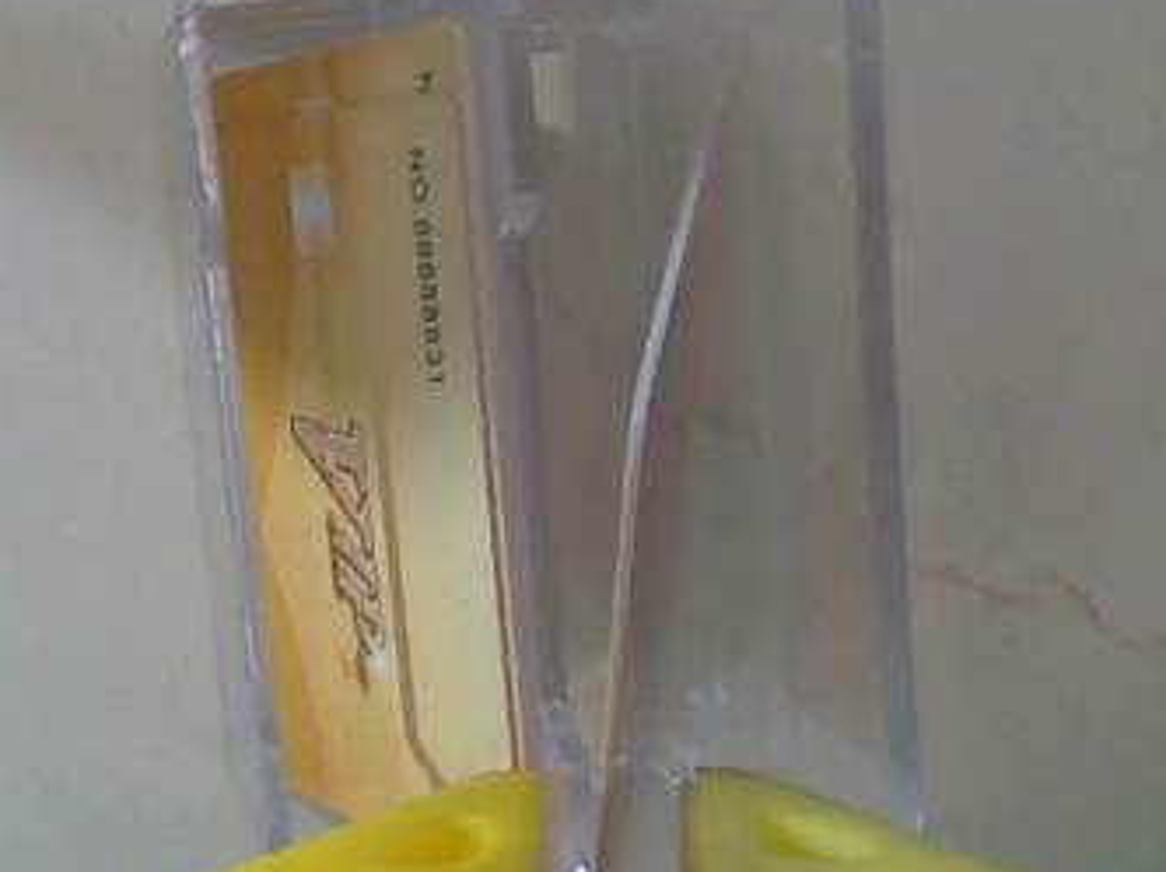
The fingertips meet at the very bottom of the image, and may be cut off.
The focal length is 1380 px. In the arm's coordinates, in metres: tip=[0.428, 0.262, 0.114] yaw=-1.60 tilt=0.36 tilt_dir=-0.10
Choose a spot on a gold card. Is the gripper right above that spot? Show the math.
Gold card: pixel (348, 523)
Where the gripper would land: (600, 516)
Error right in the image ≈ -0.029 m
Error up in the image ≈ 0.005 m
Image right, in the arm's axes = (cos(yaw), sin(yaw)) = (cos(-1.60), sin(-1.60)) = (-0.029, -1.000)
Image up, in the arm's axes = (-sin(yaw), cos(yaw)) = (1.000, -0.029)
Move = error right × image right + error up × image up = -0.029 × (-0.029, -1.000) + 0.005 × (1.000, -0.029) = (0.006, 0.029) m
New position = tip + move = (0.428, 0.262) + (0.006, 0.029) = (0.434, 0.291) m
Length of the move = √(0.006² + 0.029²) = 0.030 m
Lined up (within 0.02 m)? 0.030 ≥ 0.02, so no
